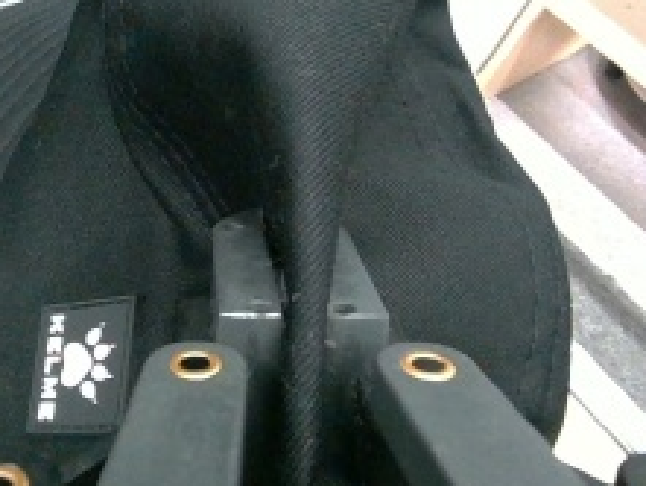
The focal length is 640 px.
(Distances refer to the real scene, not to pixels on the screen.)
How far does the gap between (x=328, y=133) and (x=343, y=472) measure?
0.046 meters

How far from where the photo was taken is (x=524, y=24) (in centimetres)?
145.0

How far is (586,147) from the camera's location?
5.682 ft

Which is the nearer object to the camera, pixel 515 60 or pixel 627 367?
pixel 627 367

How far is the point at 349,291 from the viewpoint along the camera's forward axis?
0.292ft

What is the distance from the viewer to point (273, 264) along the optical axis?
0.305 feet

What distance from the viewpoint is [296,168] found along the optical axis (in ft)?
0.293

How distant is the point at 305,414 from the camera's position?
8.0 centimetres

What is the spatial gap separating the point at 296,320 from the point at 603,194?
171.1 cm

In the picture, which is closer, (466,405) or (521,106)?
(466,405)

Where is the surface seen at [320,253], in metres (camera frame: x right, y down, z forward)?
(-0.001, 0.001, 0.086)

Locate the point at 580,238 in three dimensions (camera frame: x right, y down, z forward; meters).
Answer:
(0.570, -0.011, 1.540)

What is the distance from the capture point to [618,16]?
1.344m

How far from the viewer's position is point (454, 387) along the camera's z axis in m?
0.072

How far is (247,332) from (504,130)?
1.678 m

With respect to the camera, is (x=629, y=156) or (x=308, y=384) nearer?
(x=308, y=384)

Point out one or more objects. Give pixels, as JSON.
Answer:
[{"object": "small white paw logo", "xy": [80, 364]}]

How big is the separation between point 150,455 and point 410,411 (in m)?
0.027
